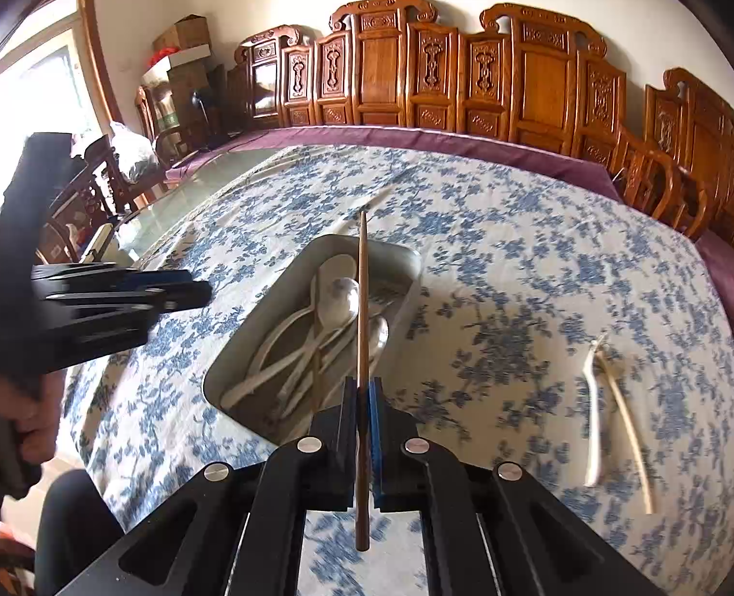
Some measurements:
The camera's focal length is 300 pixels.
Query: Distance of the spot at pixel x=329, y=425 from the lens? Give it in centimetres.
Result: 9.0 cm
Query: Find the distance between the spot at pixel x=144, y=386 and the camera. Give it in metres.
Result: 0.260 m
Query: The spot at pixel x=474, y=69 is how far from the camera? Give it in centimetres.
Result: 87.5 cm
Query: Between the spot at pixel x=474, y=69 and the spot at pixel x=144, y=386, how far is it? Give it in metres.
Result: 1.375 m
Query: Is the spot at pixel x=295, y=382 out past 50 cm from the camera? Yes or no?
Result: no
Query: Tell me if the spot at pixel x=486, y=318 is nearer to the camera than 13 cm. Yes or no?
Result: no
